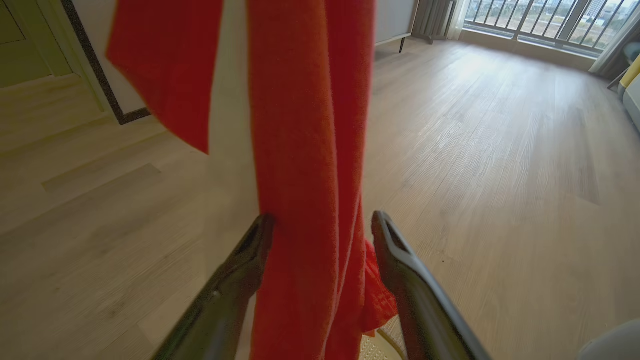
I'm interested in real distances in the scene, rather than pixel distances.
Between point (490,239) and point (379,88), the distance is 1.15 m.
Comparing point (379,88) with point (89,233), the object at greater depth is point (379,88).
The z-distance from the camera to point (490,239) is 0.73 m.
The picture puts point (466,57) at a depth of 2.33 m.
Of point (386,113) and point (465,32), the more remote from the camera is point (465,32).
